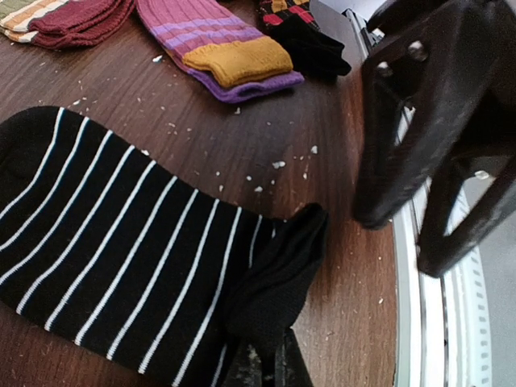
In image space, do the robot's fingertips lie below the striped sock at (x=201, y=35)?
Yes
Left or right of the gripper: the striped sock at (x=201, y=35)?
left
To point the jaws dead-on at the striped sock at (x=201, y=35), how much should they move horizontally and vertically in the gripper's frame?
Left by 4.4 cm; up by 12.0 cm
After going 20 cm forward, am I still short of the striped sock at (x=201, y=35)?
No
